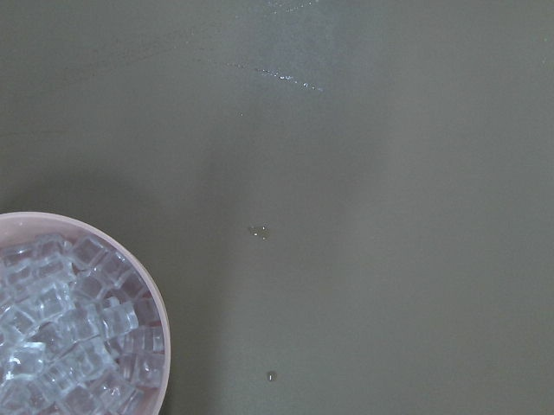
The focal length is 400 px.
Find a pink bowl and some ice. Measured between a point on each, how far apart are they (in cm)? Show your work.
Pink bowl: pixel (20, 226), depth ≈ 30.1 cm
Ice: pixel (119, 320), depth ≈ 31.4 cm
Gap in the image plane ≈ 10.2 cm
Depth gap = 31.4 - 30.1 = 1.3 cm
Total distance = √(gap in the image plane² + depth gap²) = √(10.2² + 1.3²) = 10.3 cm
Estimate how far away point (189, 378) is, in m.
0.37
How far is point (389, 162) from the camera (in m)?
0.40
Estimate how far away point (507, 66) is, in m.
0.41
